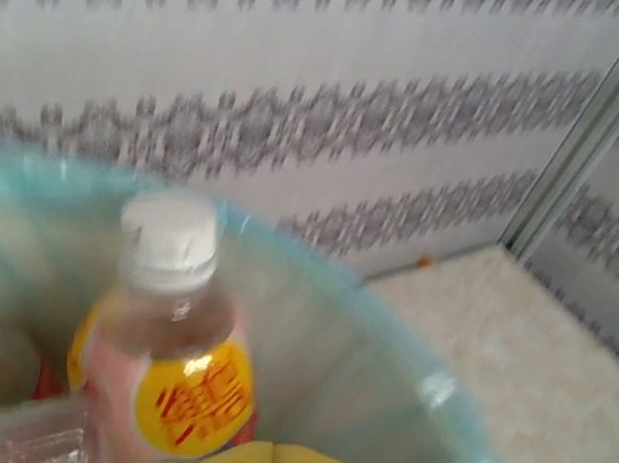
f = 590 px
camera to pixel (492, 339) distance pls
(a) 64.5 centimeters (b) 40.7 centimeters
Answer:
(a)
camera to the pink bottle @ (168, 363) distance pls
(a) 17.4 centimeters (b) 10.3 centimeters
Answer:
(a)
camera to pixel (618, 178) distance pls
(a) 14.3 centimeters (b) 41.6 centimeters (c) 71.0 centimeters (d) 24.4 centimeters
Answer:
(c)
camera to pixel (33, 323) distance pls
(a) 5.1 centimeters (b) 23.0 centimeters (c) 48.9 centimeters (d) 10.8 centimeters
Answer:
(b)
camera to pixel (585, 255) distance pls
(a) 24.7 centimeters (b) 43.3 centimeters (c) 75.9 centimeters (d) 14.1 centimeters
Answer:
(c)
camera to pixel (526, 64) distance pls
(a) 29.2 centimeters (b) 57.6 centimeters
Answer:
(b)
